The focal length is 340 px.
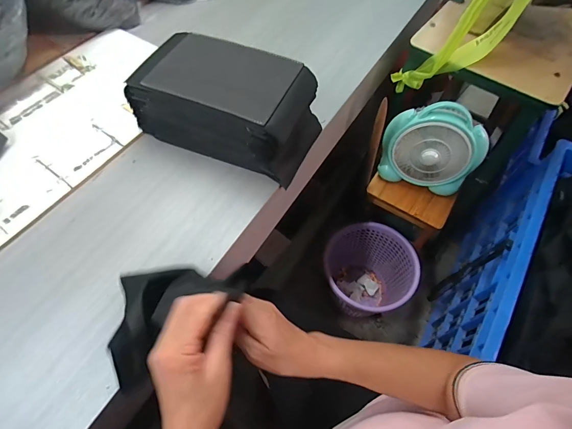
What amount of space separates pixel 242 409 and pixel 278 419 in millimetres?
106

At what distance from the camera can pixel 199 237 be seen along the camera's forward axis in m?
0.54

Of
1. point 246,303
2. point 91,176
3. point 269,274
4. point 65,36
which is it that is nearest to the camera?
point 246,303

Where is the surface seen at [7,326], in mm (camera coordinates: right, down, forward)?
(-382, 154, 466)

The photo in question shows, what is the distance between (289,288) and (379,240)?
329 mm

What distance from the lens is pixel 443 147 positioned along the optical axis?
82.2 centimetres

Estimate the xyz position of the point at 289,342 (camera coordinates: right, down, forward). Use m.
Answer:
(0.004, 0.138, 0.364)

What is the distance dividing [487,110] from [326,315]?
3.597ft

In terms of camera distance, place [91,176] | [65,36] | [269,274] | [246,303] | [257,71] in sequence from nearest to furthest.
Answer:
[246,303] → [257,71] → [91,176] → [65,36] → [269,274]

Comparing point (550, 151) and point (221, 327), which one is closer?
point (221, 327)

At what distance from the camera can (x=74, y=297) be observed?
0.49 m

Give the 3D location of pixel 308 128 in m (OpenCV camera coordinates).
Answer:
(0.041, -0.156, 0.619)

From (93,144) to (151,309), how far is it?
1.240 ft

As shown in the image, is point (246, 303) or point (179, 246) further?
point (179, 246)

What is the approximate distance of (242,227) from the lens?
550mm

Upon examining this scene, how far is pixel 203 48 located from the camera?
1.669 feet

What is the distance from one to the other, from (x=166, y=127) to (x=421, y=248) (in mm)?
895

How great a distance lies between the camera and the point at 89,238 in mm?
534

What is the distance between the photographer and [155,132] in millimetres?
623

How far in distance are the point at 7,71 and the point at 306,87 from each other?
57.9cm

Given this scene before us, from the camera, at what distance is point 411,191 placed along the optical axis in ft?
3.08

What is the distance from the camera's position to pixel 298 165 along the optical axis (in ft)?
2.01

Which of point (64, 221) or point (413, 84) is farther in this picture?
point (413, 84)
